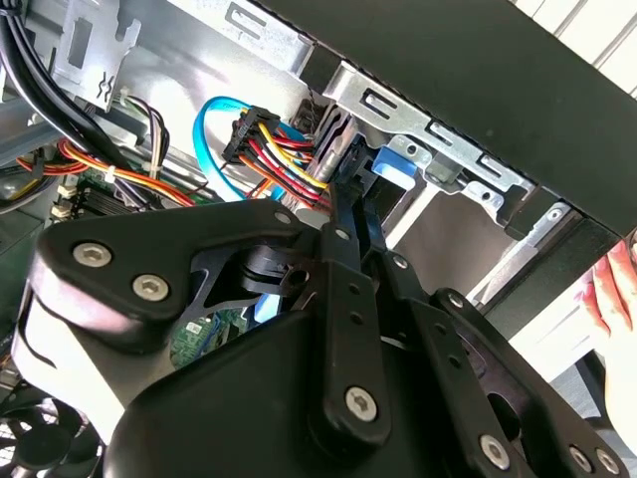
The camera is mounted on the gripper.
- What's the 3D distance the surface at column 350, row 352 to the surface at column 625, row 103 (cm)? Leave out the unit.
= 11.7
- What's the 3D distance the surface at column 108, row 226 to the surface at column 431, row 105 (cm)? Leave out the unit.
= 9.6
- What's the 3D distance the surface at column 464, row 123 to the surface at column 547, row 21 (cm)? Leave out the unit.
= 20.2
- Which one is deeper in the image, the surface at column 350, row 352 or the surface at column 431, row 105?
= surface at column 431, row 105
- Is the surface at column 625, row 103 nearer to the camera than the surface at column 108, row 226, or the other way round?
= surface at column 108, row 226
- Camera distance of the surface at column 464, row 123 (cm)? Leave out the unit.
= 12.4
